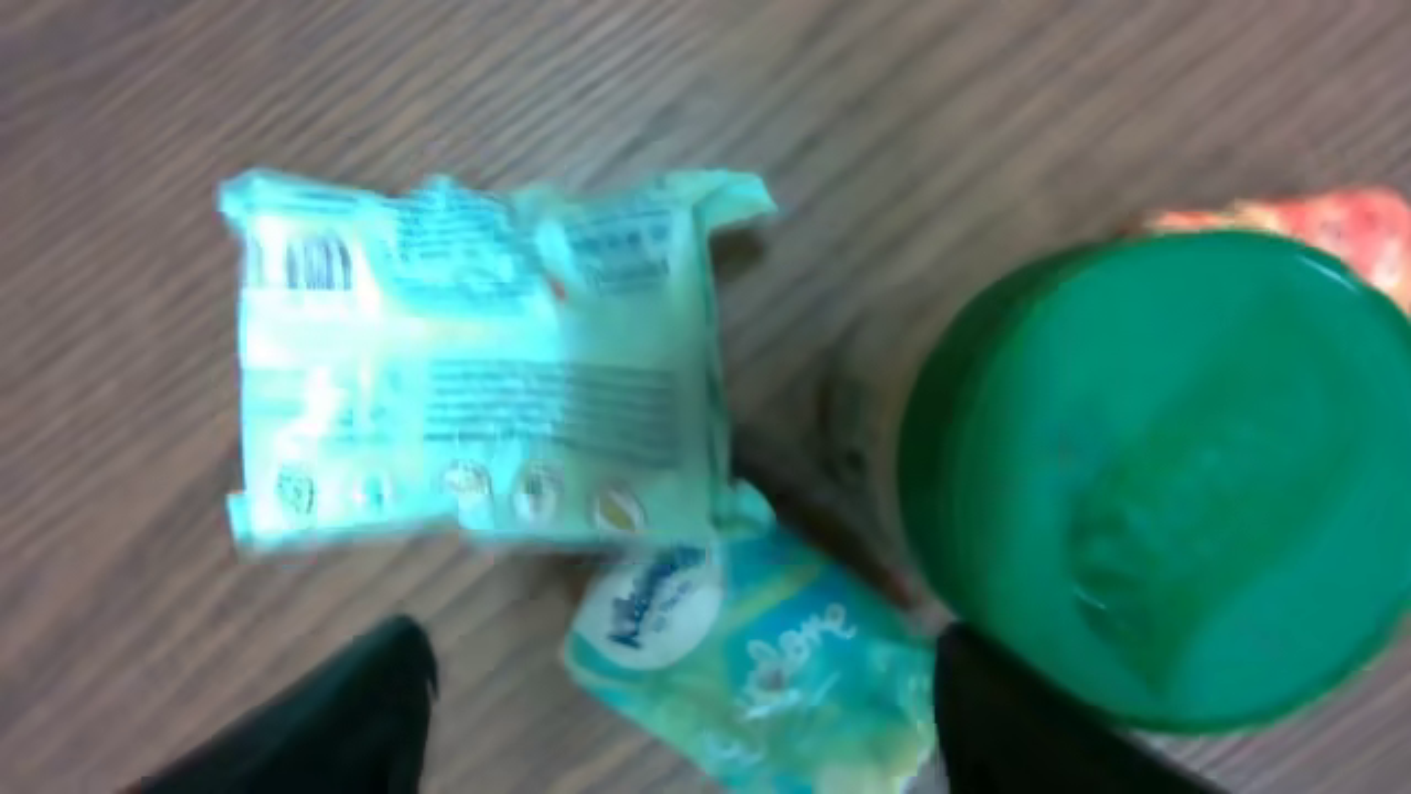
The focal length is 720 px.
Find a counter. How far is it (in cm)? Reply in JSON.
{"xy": [927, 133], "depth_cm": 16.9}
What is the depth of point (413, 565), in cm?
17.5
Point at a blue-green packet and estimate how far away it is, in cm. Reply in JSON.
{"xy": [750, 664], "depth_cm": 14.0}
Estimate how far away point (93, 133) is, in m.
0.166
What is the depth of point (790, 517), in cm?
17.5
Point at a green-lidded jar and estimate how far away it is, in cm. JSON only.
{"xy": [1158, 473], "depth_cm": 9.0}
